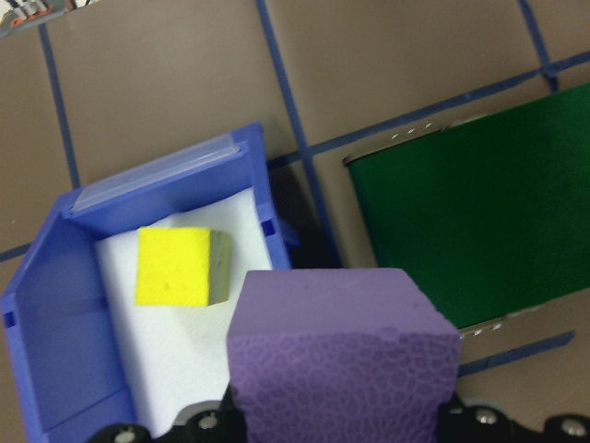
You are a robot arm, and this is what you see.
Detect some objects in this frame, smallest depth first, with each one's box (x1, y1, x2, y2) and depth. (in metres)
blue plastic bin: [2, 124, 290, 443]; 0.326 m
green board: [348, 85, 590, 328]; 0.330 m
yellow block: [136, 228, 211, 306]; 0.333 m

